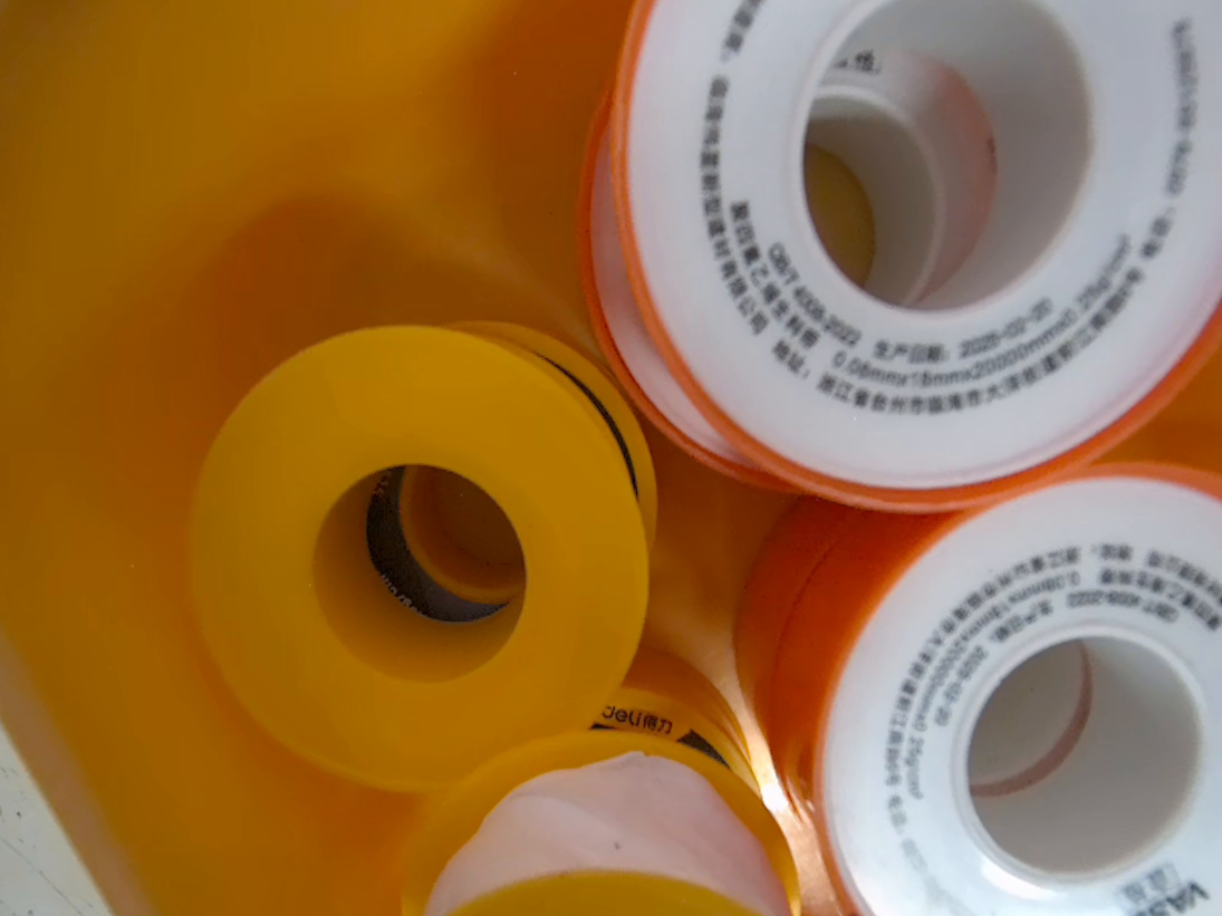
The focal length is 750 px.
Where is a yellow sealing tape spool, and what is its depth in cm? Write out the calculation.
Pixel: (391, 694)
Endpoints: (422, 327), (422, 789)
Size in the image = 789 - 327 = 462 px
Actual size: about 5.5 cm
Distance from the camera = focal length * actual size / size in the image = 750 * 5.5 / 462 = 8.9 cm
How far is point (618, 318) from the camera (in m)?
0.096
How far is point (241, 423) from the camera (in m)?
0.089
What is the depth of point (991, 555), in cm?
8.7
